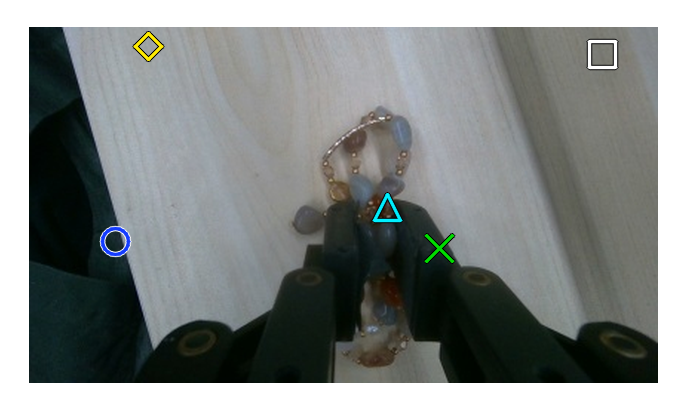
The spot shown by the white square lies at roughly eleven centimetres from the camera.
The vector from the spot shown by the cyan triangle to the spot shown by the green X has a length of two centimetres.
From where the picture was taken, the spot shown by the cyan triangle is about nine centimetres away.
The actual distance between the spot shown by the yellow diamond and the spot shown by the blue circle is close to sixteen centimetres.
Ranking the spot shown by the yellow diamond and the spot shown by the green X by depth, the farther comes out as the spot shown by the yellow diamond.
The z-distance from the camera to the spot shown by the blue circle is twenty-two centimetres.
